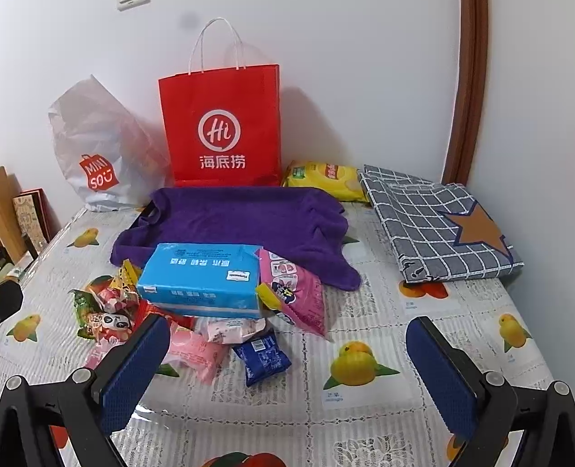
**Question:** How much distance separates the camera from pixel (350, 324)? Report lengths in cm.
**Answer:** 33.1 centimetres

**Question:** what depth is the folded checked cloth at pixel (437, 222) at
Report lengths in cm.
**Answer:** 48.8 centimetres

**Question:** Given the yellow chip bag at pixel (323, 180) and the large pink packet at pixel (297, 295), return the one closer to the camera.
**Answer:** the large pink packet

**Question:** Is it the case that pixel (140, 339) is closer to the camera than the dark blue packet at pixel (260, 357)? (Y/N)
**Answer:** Y

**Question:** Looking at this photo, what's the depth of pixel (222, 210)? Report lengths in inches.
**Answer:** 21.3 inches

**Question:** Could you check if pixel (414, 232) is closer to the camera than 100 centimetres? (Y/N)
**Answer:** Y

